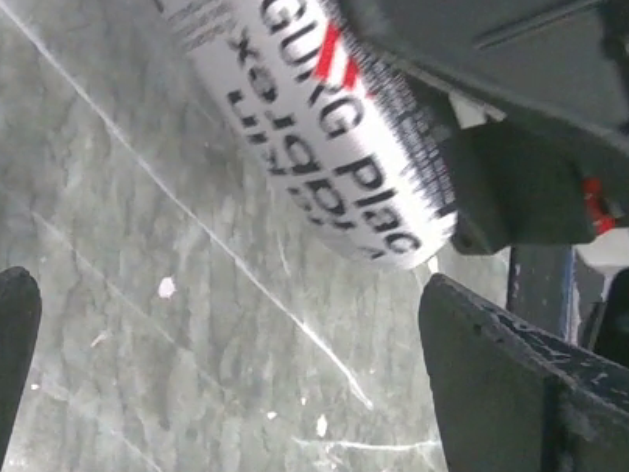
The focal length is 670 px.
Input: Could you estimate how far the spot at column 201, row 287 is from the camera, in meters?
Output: 0.241
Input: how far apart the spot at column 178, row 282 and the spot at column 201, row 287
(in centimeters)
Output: 1.0
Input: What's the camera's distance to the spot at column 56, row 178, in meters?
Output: 0.203
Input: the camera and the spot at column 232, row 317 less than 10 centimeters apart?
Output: no
